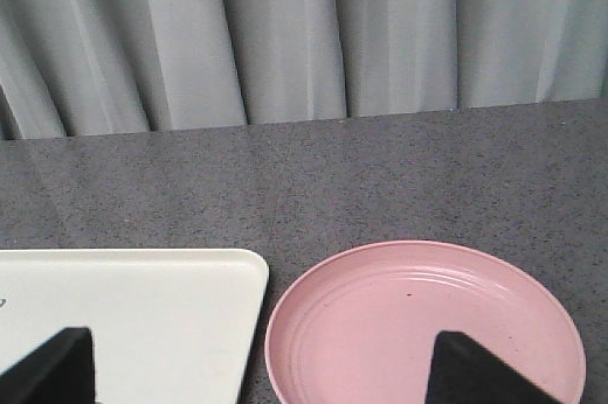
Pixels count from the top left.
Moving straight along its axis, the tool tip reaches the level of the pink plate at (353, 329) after 26.9 centimeters.
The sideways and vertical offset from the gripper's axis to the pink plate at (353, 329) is 6.7 centimeters right and 15.2 centimeters down.
